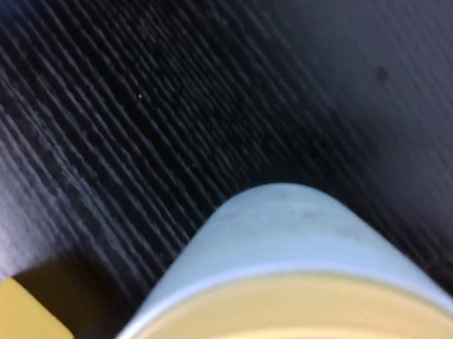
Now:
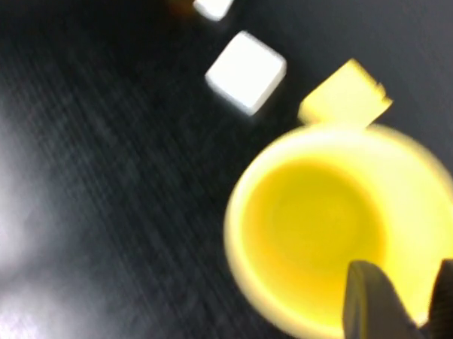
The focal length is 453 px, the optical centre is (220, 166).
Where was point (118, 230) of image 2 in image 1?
out of view
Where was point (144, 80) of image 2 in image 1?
out of view
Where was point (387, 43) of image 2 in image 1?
[93, 194]
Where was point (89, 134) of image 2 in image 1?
out of view
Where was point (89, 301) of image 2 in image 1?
out of view
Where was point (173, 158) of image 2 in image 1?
out of view
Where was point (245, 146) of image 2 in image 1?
out of view
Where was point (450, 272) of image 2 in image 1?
on the gripper
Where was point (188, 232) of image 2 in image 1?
out of view
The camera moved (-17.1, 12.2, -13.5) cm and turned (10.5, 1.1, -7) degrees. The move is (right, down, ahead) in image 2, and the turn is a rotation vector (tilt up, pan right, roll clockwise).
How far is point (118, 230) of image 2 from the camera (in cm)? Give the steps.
Match in image 1: out of view, so can't triangulate
Depth by eye ≈ 30.1 cm
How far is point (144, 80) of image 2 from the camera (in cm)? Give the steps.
Match in image 1: out of view, so can't triangulate
Depth by eye ≈ 31.5 cm
